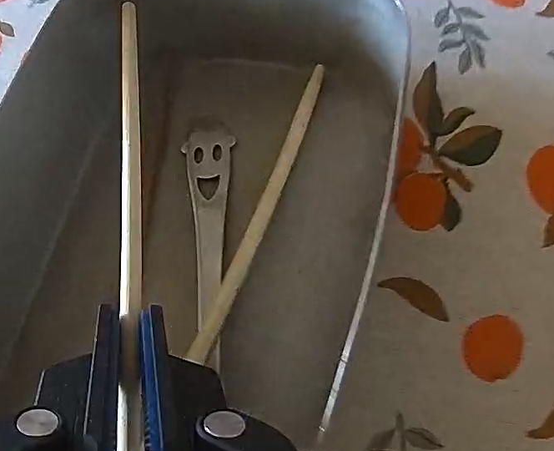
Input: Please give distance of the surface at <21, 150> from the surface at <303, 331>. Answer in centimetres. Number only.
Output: 11.1
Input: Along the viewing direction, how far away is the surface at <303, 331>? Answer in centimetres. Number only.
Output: 16.0
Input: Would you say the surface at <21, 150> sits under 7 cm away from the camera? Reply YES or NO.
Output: NO.
